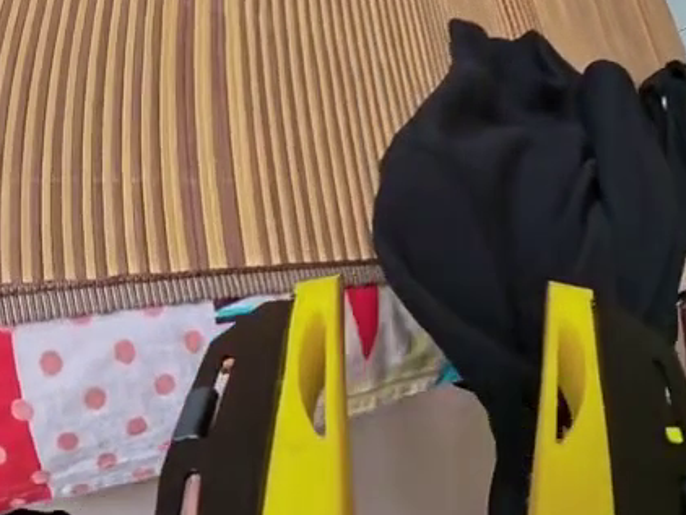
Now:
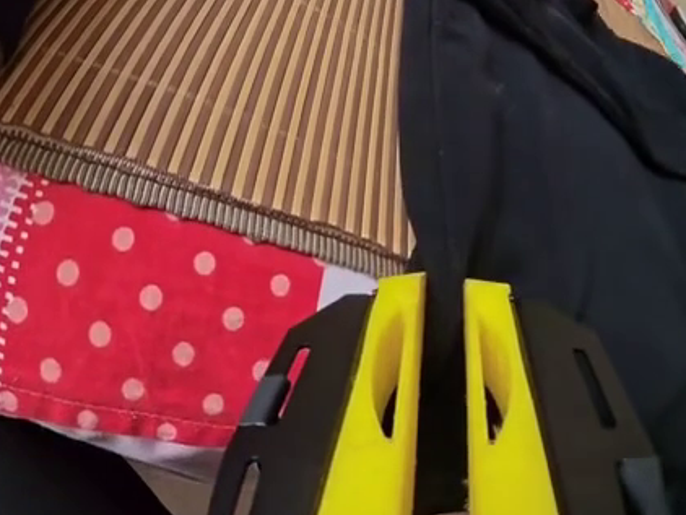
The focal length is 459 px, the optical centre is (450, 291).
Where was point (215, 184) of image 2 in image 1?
out of view
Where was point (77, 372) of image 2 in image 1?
out of view
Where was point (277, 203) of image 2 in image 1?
out of view
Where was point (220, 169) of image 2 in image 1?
out of view
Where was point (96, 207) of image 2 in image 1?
out of view
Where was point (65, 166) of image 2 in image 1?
out of view
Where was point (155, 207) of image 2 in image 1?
out of view
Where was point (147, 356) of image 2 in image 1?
out of view
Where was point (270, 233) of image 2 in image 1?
out of view
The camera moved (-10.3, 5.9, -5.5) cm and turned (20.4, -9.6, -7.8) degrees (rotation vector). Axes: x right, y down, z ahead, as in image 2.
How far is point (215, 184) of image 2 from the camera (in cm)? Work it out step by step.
Same point in image 1: out of view, so can't triangulate
Depth ≈ 18.3 cm
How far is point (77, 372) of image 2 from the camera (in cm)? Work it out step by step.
Same point in image 1: out of view, so can't triangulate
Depth ≈ 14.3 cm
